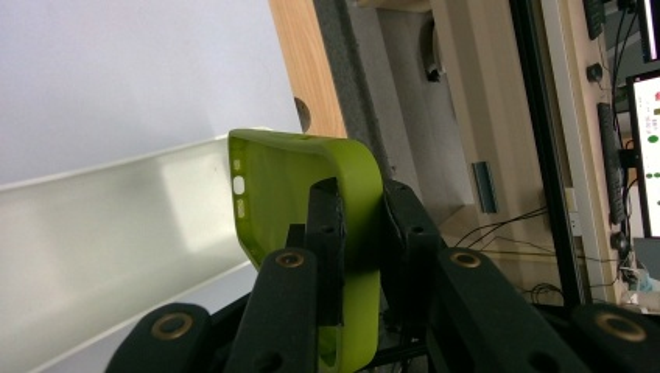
<question>Which is farther away in this picture, the spot at pixel (159, 213) or the spot at pixel (525, 227)?</question>
<answer>The spot at pixel (525, 227)</answer>
<question>How far away from the viewer does the spot at pixel (587, 238) sit, in m? Round it.</question>
<answer>1.14 m</answer>
<question>closer one? the spot at pixel (313, 115) / the spot at pixel (172, 269)</question>
<answer>The spot at pixel (172, 269)</answer>
<question>I'd like to know the distance between the spot at pixel (313, 115) and the spot at pixel (587, 238). (Unit: m) Round it.</question>
<answer>1.16 m</answer>
<question>Compute the norm of the vector from the spot at pixel (445, 151) to the spot at pixel (525, 227). (Unit: m) Round it.</question>
<answer>0.76 m</answer>
<question>Distance of the spot at pixel (522, 30) from the lens, in m? Round it.</question>
<answer>0.83 m</answer>
<question>From where this photo was taken, how far away is the spot at pixel (445, 151), in m? Round it.</question>
<answer>1.94 m</answer>
<question>What is the Euclidean distance between the spot at pixel (172, 269) and the spot at pixel (159, 213), in m? Round it.</question>
<answer>0.05 m</answer>
